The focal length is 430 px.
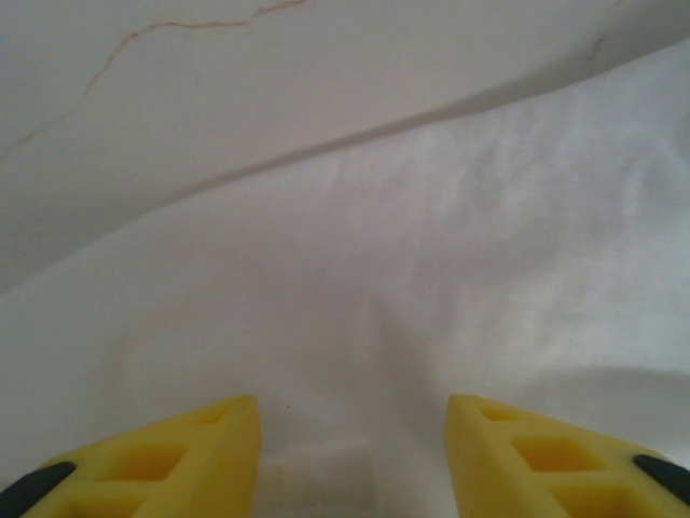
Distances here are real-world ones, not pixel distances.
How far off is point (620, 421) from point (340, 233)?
0.094m

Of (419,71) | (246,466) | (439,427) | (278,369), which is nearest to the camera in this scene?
(246,466)

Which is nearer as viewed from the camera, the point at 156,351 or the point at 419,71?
the point at 156,351

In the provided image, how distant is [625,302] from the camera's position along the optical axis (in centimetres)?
11.2

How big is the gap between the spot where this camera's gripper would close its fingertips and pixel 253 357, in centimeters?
4.8

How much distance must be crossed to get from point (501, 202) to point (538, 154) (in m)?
0.021

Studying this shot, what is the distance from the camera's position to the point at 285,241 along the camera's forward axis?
0.460ft

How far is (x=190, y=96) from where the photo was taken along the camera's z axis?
5.60 inches

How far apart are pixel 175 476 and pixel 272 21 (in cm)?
14.9

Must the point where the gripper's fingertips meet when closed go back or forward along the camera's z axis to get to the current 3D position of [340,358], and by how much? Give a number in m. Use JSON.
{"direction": "forward", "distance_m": 0.032}

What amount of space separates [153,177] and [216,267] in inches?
1.39

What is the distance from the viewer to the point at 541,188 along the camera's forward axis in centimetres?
13.1

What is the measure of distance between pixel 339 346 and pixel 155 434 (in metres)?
0.062

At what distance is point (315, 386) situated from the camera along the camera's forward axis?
12.3 centimetres

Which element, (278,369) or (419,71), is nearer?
(278,369)

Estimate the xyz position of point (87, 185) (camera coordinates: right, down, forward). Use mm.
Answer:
(-81, -23, 132)

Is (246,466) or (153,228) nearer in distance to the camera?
(246,466)

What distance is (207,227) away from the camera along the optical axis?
13.6cm

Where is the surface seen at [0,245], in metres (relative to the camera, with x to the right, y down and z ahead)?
(-0.102, -0.004, 0.124)

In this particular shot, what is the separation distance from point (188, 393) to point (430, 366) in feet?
0.238

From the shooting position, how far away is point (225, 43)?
5.82 inches

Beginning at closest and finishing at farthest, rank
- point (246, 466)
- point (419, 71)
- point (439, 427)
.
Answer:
point (246, 466), point (439, 427), point (419, 71)

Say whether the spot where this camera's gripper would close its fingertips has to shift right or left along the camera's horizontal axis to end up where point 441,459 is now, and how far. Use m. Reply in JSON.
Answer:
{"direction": "right", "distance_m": 0.023}

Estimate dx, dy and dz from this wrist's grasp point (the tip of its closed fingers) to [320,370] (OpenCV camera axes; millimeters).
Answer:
(-9, -2, 32)

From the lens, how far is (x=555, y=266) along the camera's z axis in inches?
4.67

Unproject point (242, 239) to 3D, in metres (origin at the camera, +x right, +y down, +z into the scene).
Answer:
(-0.034, -0.006, 0.138)

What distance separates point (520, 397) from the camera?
0.108 m
